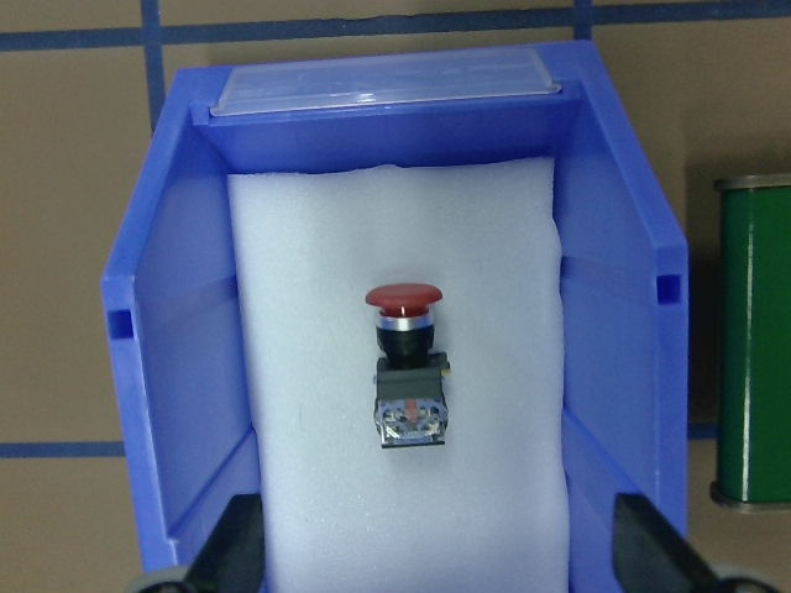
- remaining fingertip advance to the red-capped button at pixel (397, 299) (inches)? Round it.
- About 5 inches.
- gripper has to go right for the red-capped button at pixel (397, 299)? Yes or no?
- no
